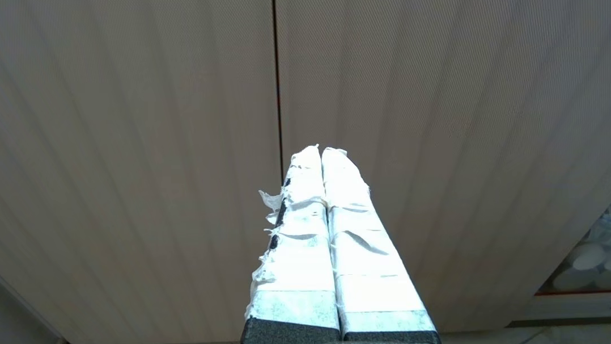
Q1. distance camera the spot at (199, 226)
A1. roughly 0.459 m

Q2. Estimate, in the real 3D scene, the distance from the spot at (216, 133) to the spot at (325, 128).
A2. roughly 0.109 m

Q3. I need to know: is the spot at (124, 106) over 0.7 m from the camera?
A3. no

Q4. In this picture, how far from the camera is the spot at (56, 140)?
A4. roughly 0.361 m

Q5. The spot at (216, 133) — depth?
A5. roughly 0.365 m

